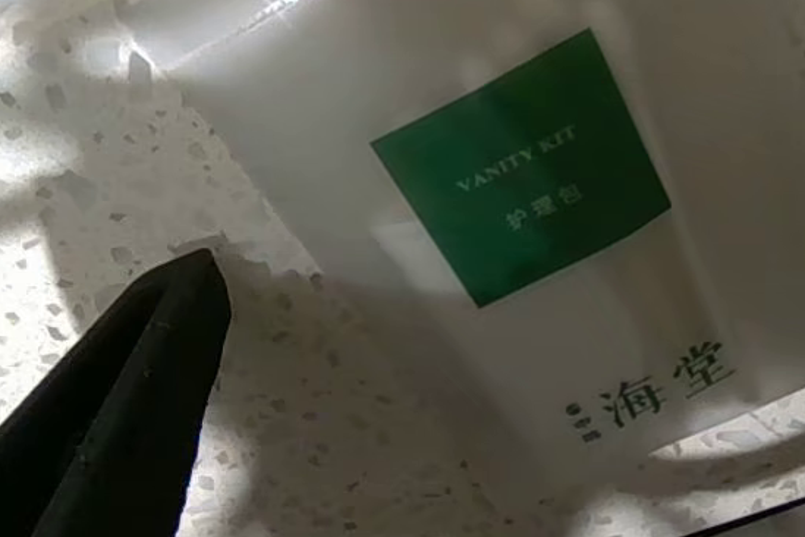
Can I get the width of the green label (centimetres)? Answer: 3.0 centimeters
